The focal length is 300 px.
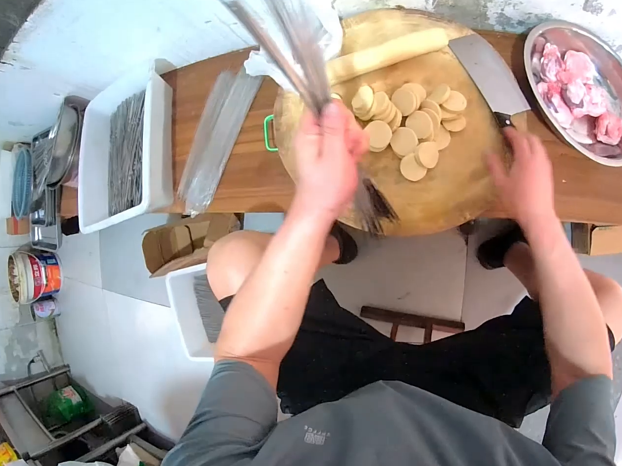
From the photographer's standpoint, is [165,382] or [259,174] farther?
[165,382]

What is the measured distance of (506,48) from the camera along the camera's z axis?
1.552ft

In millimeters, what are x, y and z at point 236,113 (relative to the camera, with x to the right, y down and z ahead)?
(-171, -272, 637)

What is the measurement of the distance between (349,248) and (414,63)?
0.510 meters

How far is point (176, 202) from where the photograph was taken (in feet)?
2.297

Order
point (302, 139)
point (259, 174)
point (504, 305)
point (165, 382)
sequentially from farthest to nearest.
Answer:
1. point (165, 382)
2. point (504, 305)
3. point (259, 174)
4. point (302, 139)

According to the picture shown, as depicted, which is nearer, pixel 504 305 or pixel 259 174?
pixel 259 174

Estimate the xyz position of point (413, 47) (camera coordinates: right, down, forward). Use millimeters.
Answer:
(176, -327, 436)

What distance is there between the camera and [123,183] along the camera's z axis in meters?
0.703

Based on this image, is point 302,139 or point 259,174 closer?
point 302,139

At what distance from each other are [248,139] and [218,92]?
15.7 cm

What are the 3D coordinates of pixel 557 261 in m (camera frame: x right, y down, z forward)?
(0.293, 0.034, 0.270)

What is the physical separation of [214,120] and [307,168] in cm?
48.0

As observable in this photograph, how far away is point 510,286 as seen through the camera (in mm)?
765

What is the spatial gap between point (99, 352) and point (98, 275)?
0.566 meters

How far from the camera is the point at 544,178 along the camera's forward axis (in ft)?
1.006

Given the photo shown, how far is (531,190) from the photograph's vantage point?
1.019 ft

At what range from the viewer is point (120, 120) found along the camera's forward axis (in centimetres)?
71.3

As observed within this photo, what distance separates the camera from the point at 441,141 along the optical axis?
0.444 m

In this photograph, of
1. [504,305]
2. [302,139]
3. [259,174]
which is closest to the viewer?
[302,139]

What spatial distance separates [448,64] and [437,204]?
10.61 inches

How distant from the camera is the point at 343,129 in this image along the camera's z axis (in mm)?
268

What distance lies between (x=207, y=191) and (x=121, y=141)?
344 millimetres
